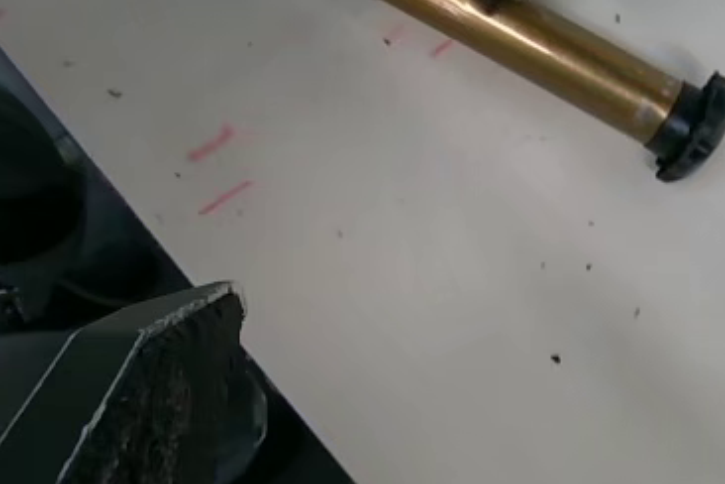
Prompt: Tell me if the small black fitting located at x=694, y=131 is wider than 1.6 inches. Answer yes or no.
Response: no

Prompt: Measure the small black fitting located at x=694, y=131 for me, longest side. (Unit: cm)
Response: 4.3 centimetres

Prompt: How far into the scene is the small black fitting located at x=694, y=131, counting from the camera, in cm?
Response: 27.8 centimetres

